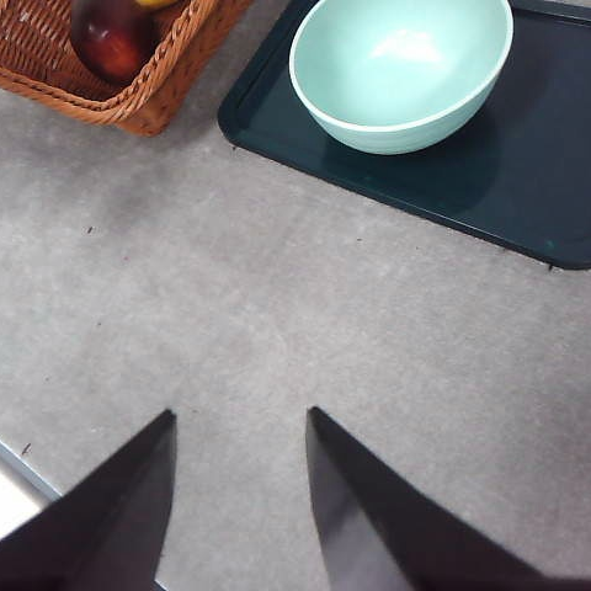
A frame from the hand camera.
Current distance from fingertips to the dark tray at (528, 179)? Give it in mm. About 270 mm.
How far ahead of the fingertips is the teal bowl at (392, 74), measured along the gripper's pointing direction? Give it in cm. About 29.2 cm.
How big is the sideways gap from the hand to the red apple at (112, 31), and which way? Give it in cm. 9.1 cm to the left.
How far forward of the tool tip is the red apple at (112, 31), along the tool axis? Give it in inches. About 13.4 in.
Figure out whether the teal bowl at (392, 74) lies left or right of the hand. Right.
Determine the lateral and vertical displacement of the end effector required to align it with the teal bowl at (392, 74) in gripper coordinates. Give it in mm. 101 mm to the right, 74 mm up.
